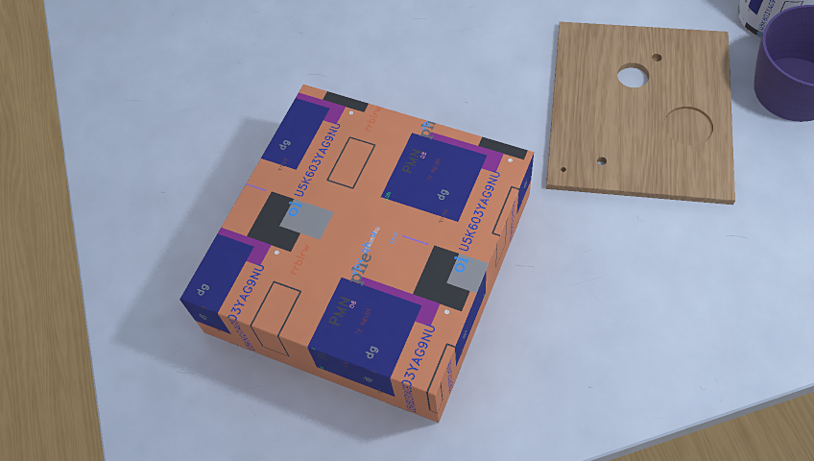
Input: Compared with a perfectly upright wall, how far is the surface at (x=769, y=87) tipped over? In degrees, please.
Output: 9 degrees
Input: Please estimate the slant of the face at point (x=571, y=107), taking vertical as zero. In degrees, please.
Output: 90 degrees
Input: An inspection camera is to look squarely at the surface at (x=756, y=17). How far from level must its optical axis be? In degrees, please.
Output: 0 degrees
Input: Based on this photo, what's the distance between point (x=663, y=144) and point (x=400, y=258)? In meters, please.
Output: 0.308 m
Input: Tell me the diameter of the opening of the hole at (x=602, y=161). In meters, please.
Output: 0.009 m
